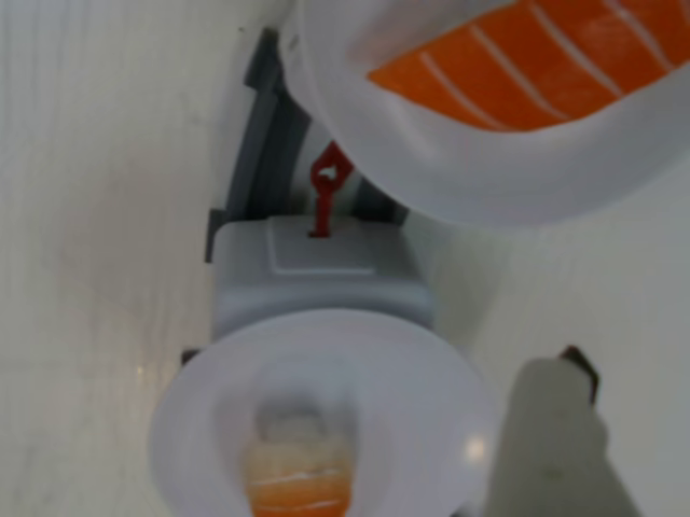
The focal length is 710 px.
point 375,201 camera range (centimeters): 25.7
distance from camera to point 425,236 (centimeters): 26.7
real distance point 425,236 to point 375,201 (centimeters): 2.5
